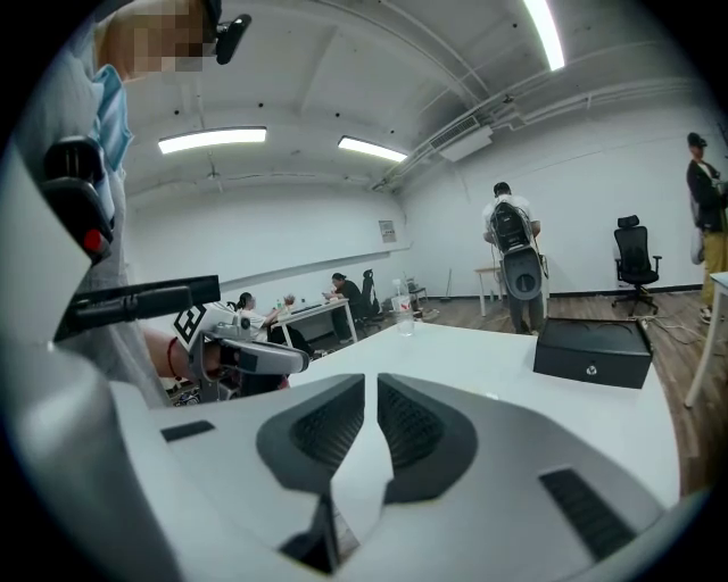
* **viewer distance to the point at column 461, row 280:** 3.26m
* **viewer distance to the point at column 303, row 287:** 2.82m
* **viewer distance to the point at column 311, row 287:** 2.89m
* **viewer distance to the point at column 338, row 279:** 2.74m
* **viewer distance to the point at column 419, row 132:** 2.33m
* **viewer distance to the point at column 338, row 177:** 2.84m
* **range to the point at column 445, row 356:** 0.43m
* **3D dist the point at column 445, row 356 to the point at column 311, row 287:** 2.75m
